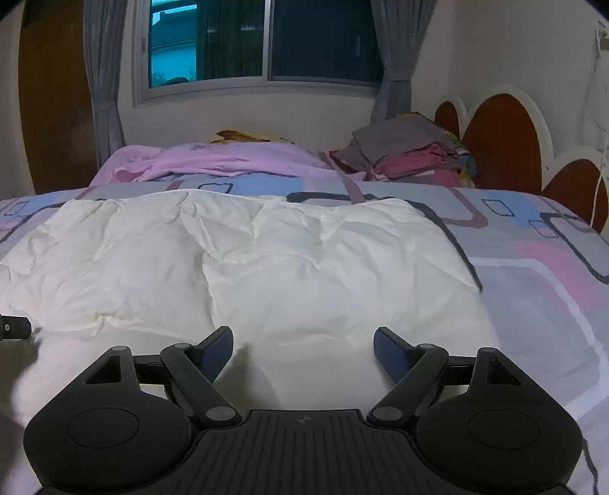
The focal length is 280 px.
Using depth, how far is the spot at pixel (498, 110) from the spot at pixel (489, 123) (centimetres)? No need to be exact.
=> Close to 9 cm.
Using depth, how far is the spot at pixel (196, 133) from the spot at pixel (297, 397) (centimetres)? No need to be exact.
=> Close to 179 cm.
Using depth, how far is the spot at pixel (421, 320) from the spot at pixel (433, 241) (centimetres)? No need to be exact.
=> Close to 8 cm.
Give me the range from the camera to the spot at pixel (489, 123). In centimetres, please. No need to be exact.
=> It's about 107 cm away.
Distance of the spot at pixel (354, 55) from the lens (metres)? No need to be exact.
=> About 1.42 m.
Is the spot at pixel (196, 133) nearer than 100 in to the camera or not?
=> Yes.
